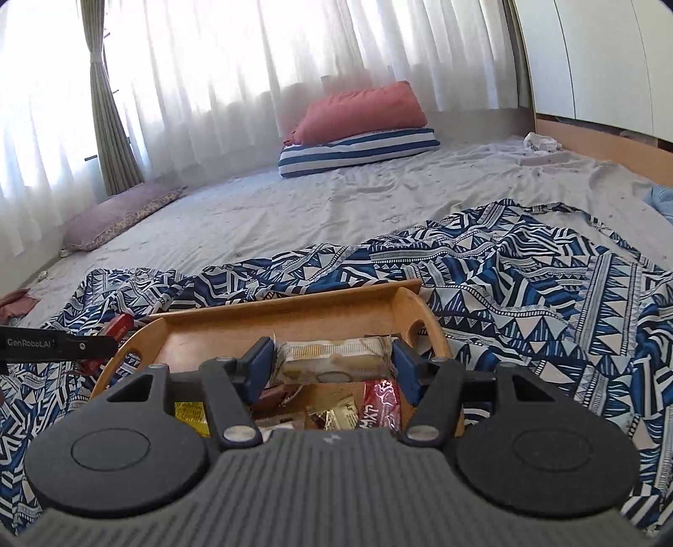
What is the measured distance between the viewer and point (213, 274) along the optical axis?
479 mm

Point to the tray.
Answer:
(290, 313)

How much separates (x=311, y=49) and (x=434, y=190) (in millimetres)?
1092

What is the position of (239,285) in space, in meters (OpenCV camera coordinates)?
(-0.147, 0.028, 0.481)

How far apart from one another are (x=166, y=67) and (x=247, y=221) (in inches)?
50.45

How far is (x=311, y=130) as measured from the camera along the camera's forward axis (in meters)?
1.169

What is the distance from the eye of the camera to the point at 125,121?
1.386 metres

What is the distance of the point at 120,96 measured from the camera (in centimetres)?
132.5

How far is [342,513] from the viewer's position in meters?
0.037

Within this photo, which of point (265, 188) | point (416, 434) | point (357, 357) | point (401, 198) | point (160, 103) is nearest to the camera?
point (416, 434)

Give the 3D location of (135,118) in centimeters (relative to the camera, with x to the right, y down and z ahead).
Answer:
(-113.7, -86.2, 140.2)

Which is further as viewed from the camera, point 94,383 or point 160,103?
point 160,103

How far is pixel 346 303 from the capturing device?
37.0cm

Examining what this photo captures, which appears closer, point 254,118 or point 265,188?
point 265,188

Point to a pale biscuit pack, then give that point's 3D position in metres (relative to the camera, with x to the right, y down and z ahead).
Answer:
(334, 360), at (0.001, 0.040, 0.130)

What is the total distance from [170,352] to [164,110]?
5.187 feet

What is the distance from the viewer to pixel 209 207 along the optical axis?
1.064 m

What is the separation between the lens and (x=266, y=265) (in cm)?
50.8

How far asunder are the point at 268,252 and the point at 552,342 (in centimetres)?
47.8
